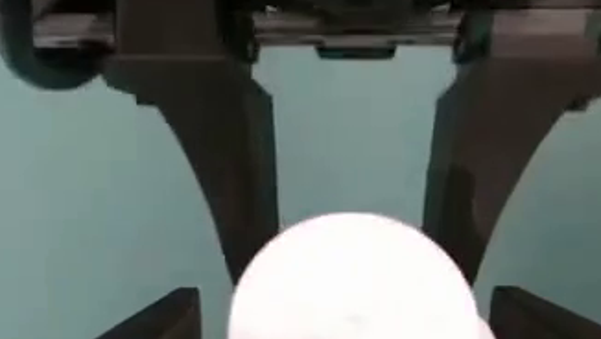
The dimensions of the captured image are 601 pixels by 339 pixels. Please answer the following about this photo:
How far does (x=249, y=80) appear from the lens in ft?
0.447

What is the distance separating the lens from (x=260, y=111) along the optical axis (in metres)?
0.145

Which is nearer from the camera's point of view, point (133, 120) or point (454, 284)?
point (454, 284)

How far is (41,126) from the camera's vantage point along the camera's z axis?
331 millimetres

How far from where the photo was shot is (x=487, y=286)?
1.041ft

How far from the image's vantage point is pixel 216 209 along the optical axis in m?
0.140

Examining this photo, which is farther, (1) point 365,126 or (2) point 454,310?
(1) point 365,126

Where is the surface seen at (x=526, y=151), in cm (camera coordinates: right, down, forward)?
(4.9, -0.4, 13.0)

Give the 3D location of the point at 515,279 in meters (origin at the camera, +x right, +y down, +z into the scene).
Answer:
(0.115, 0.059, 0.320)

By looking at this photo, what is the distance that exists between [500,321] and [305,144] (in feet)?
0.802

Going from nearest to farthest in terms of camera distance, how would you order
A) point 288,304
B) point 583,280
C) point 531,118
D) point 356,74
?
point 288,304
point 531,118
point 583,280
point 356,74

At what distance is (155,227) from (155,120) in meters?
0.064

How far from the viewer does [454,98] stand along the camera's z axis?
0.132 meters

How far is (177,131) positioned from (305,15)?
4.1 centimetres

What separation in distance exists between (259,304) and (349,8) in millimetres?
69

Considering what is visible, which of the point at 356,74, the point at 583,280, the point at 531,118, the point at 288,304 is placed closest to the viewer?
the point at 288,304

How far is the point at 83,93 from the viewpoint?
342 millimetres

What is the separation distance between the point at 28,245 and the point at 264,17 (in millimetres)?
218

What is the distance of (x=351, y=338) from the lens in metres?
0.091

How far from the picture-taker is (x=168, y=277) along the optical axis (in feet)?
0.994

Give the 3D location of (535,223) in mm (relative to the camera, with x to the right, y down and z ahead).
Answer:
(131, 31, 335)

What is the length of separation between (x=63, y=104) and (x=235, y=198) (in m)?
0.235

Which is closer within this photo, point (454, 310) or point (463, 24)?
point (454, 310)
